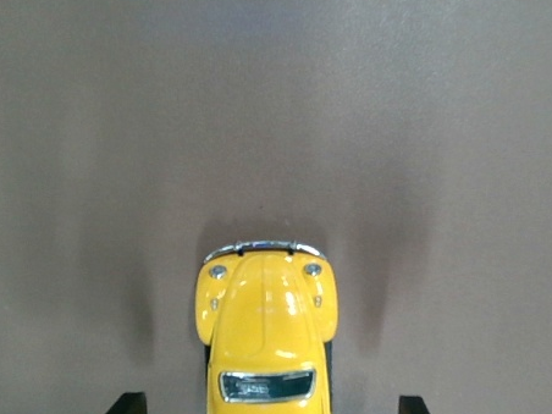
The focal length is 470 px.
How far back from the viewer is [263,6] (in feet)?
0.52

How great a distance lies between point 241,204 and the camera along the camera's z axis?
162mm

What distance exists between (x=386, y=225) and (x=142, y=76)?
9.5 centimetres

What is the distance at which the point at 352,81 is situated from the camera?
160 mm

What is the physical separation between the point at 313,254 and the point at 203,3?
0.09 m

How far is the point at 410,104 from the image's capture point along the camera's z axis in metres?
0.16

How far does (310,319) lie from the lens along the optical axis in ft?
0.47

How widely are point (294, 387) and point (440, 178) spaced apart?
0.09 meters

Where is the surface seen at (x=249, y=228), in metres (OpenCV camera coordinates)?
(-0.009, 0.008, 0.163)

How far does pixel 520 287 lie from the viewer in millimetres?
166

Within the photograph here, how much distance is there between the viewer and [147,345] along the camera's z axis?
6.52 inches

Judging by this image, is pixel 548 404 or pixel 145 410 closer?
pixel 145 410

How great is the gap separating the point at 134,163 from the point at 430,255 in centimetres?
10.6

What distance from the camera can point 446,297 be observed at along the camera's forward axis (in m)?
0.17

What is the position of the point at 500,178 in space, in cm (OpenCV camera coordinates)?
(7.9, -1.0, 16.3)

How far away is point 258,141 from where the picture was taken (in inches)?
6.34

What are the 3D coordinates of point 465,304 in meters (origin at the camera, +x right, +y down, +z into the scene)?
(0.069, 0.036, 0.166)

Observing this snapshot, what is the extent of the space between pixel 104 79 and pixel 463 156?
12.3 cm

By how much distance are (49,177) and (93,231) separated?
2.2 centimetres
